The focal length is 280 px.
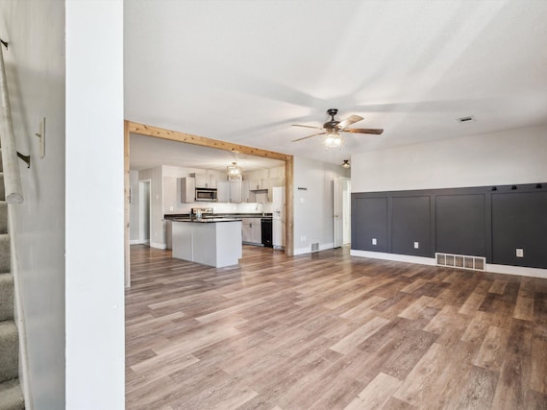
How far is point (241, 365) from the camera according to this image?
7.00ft

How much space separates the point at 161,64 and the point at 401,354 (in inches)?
133

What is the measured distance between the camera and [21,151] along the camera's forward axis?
4.40ft

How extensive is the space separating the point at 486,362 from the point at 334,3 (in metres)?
2.92

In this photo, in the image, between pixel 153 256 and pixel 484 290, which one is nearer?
pixel 484 290

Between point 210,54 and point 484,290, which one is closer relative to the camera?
point 210,54

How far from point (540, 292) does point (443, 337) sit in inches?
99.0

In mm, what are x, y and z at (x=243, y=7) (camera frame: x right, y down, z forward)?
(-206, -1399, 1971)

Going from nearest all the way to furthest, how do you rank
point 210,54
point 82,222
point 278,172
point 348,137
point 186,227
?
point 82,222, point 210,54, point 348,137, point 186,227, point 278,172

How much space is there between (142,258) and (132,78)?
4.70m

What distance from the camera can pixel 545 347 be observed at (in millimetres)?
2285

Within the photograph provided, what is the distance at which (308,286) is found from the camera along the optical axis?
416cm

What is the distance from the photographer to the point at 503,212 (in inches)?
192

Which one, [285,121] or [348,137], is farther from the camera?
[348,137]

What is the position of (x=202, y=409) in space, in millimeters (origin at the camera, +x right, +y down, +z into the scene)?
(-423, 1228, 1687)

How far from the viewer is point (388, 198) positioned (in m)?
6.33

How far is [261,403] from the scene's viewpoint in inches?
67.6

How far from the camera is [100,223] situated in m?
0.71

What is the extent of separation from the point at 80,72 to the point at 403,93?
3.41 meters

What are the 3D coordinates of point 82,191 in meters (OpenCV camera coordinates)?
(-0.46, -0.03, 0.68)

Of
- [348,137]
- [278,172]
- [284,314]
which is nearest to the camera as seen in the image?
[284,314]

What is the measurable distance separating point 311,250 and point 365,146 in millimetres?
3103

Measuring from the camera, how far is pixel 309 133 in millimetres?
5033
